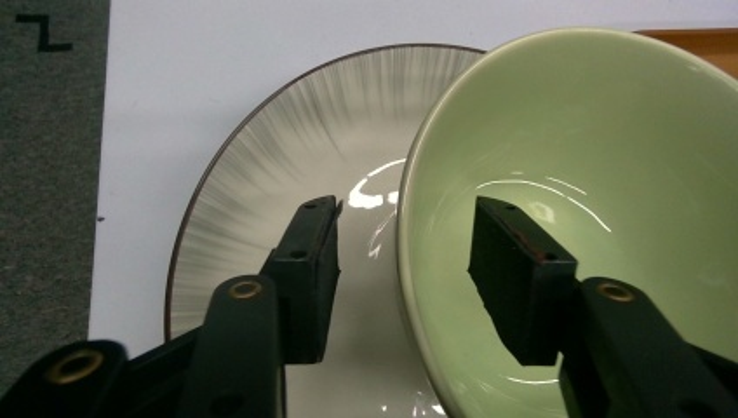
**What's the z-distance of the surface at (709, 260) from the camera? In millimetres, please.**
122 millimetres.

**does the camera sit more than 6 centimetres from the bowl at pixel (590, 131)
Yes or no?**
Yes.

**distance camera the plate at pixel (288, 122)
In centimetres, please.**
13.9 centimetres.

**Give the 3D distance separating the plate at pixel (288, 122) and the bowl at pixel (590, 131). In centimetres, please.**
10.7 centimetres.

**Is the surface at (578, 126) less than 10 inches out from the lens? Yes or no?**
Yes.

